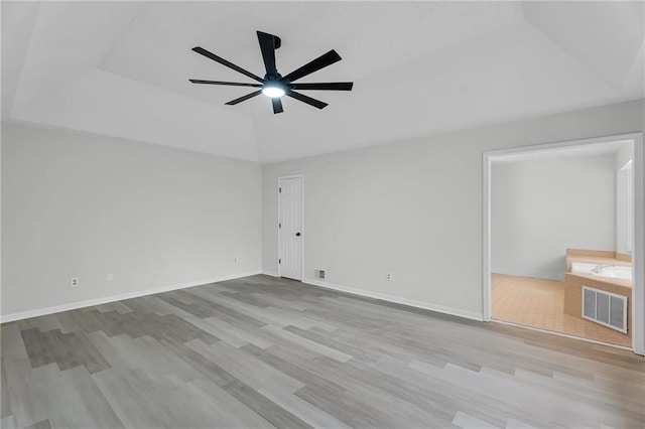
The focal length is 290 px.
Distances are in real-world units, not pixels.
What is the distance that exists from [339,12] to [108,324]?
4.46 meters

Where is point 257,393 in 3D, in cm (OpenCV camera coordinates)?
(-52, 143, 232)

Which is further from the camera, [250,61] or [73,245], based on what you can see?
[73,245]

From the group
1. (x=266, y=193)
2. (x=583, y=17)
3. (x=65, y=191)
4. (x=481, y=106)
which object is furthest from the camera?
(x=266, y=193)

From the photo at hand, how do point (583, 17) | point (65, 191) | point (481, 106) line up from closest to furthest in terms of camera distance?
point (583, 17)
point (481, 106)
point (65, 191)

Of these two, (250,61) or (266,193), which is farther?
(266,193)

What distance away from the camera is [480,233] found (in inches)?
154

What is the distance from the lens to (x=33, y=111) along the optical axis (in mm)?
3768

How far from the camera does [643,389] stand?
7.77 feet

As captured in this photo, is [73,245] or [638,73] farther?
[73,245]

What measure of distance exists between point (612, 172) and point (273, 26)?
7.16 m

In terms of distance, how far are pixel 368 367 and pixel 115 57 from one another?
4381 millimetres

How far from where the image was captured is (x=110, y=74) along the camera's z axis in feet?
12.6

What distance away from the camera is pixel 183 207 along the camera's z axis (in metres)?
5.62

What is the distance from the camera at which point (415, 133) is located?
4398 mm

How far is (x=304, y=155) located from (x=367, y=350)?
405 centimetres

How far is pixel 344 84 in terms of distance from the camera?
2723mm

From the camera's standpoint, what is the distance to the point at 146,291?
5094 millimetres

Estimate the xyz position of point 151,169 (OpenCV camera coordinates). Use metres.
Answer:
(-3.06, -0.80, 5.19)

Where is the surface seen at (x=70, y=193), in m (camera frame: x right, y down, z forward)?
(-3.79, -0.31, 4.34)

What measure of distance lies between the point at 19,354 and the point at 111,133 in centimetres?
311

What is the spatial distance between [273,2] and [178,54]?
4.95ft

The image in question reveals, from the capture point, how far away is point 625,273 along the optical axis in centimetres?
432
